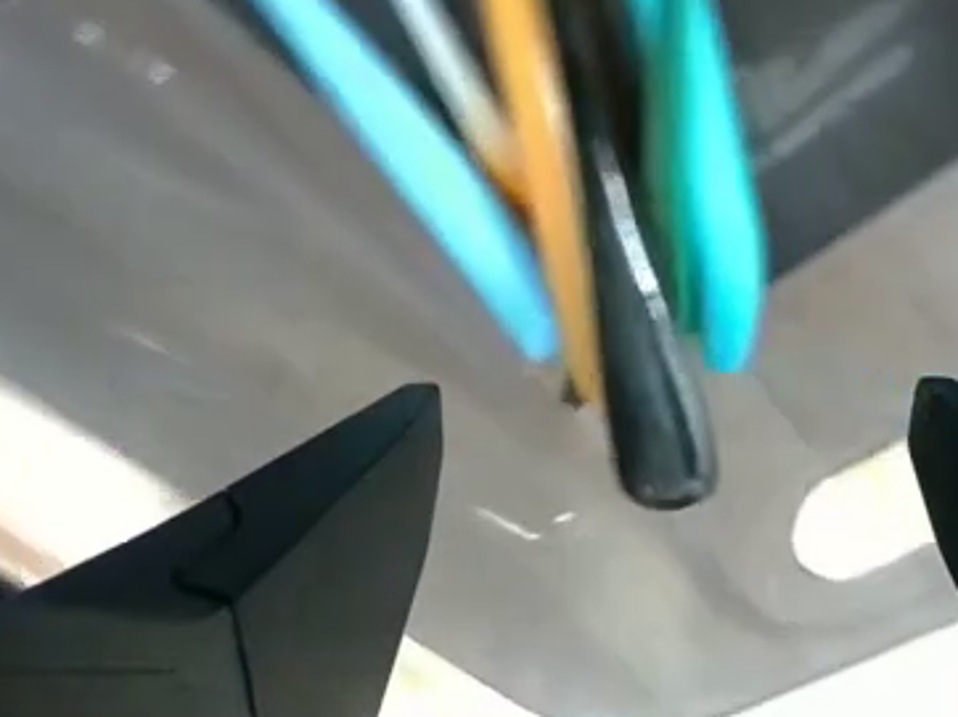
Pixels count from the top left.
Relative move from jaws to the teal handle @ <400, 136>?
left by 0.047 m; up by 0.024 m; forward by 0.058 m
